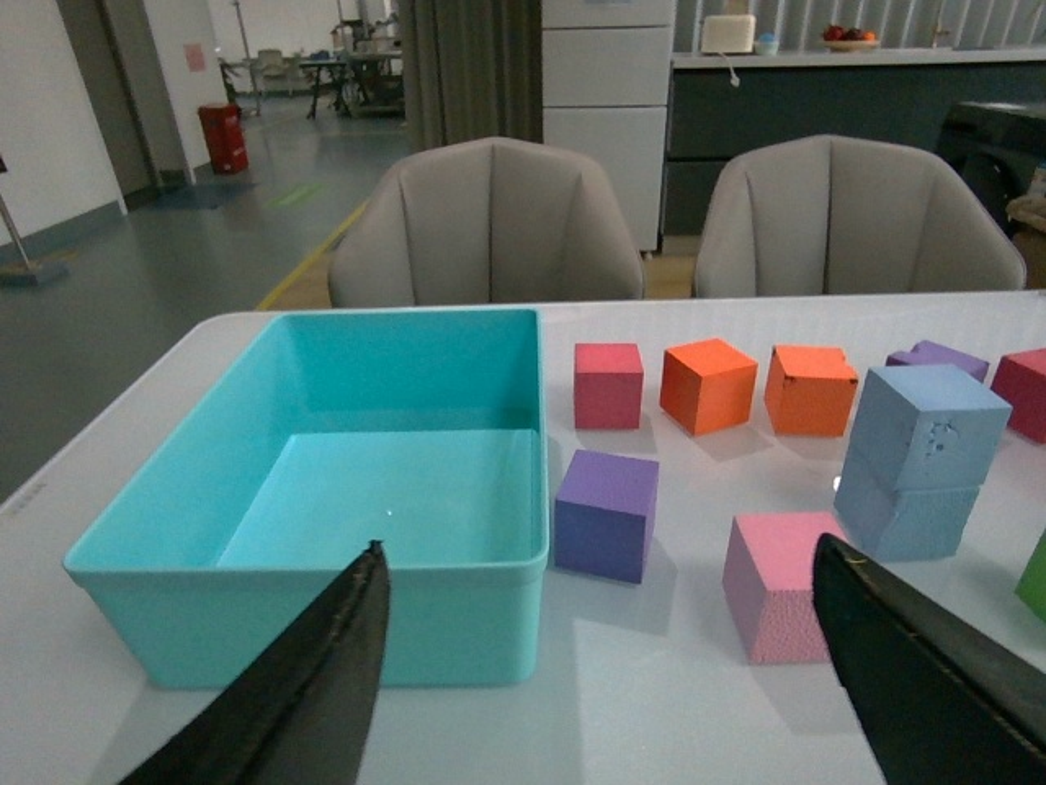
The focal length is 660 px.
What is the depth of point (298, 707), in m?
0.068
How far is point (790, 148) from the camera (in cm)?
102.6
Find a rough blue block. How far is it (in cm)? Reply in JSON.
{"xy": [927, 429], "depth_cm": 38.7}
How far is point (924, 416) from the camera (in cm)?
38.3
